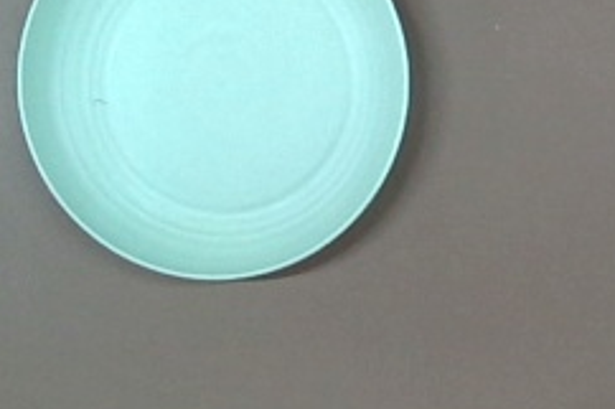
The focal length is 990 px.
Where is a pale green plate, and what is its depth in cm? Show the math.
Pixel: (217, 74)
Edge pixels: (19, 81), (407, 81)
Size in pixels = 407 − 19 = 388 px
Physical size ≈ 22.6 cm
Depth = focal length × physical size / size in pixels = 990 × 22.6 / 388 = 57.7 cm
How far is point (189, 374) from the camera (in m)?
0.593
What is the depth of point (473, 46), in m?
0.577
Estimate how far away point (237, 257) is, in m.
0.575
